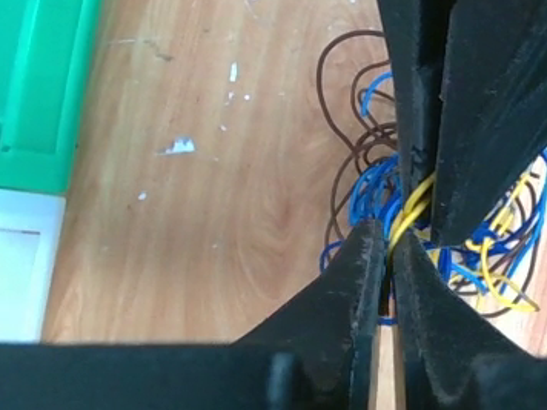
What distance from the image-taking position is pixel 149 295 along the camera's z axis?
316 mm

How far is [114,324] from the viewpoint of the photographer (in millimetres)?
317

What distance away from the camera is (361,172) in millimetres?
303

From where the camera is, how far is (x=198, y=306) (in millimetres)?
314

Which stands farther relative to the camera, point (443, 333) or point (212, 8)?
point (212, 8)

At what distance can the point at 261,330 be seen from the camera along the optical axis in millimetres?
91

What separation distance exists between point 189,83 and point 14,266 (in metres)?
0.107

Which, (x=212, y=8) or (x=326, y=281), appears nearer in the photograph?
(x=326, y=281)

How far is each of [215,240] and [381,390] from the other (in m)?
0.103

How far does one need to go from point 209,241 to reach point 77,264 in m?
0.059

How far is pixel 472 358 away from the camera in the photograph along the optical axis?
3.05 inches

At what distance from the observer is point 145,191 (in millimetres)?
317

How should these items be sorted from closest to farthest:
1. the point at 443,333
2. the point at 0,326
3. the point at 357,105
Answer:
the point at 443,333
the point at 0,326
the point at 357,105

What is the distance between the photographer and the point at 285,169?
1.026 ft

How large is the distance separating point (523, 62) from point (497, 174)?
0.121ft

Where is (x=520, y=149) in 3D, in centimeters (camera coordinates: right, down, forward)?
(4.9, -1.1, 12.5)

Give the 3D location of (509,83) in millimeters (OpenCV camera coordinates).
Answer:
(36, -19, 97)
